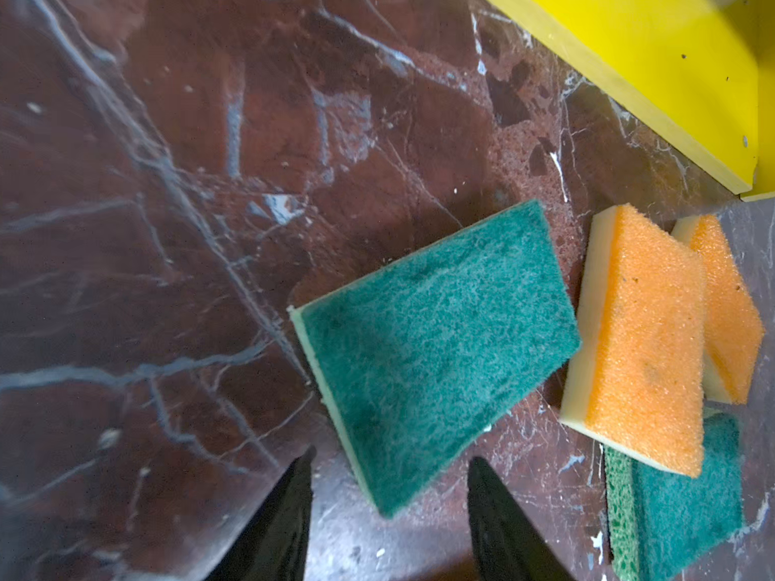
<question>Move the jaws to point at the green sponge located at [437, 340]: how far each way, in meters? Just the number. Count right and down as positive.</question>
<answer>(+0.019, -0.013)</answer>
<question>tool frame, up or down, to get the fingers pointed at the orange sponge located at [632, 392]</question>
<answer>down</answer>
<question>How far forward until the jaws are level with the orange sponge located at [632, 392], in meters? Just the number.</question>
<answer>0.062</answer>
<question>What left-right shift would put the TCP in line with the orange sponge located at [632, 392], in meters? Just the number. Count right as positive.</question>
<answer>+0.118</answer>
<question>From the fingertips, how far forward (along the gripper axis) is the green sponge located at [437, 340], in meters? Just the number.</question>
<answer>0.042</answer>
